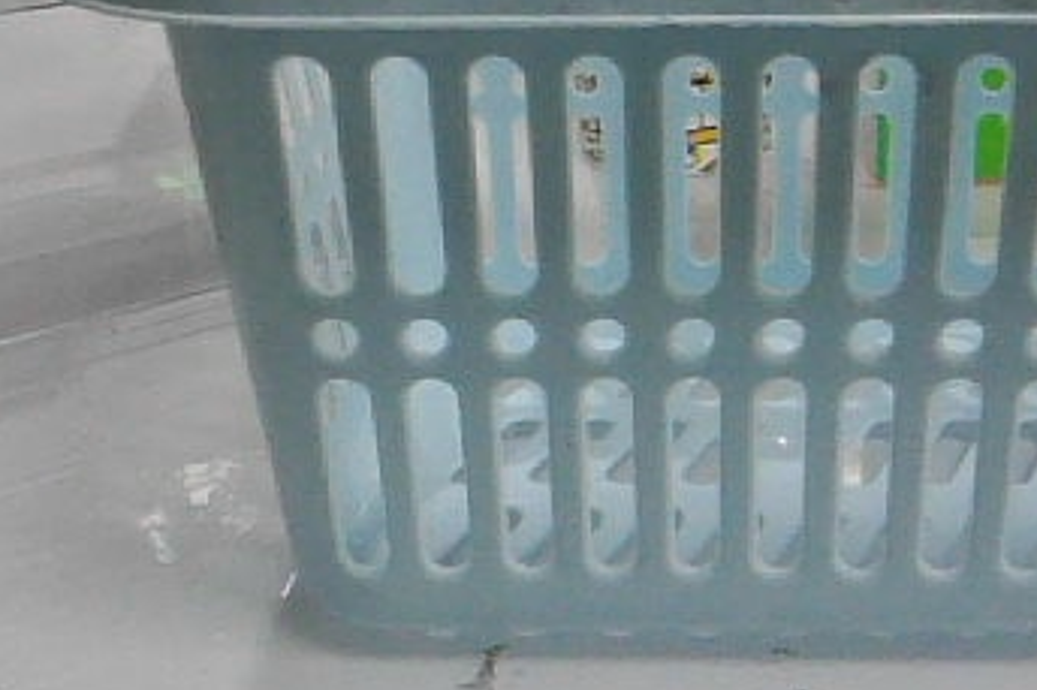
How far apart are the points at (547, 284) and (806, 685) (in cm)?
11.8
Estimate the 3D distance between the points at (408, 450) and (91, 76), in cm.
55.1
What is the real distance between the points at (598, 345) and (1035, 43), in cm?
11.0
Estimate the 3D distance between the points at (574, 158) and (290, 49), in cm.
5.8
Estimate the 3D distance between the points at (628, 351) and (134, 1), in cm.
12.0
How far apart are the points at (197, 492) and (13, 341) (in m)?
0.130
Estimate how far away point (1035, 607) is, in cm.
34.5
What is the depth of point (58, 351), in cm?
50.4
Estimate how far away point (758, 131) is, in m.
0.292
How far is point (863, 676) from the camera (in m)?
0.354
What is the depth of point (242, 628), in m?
0.369
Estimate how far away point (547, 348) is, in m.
0.317
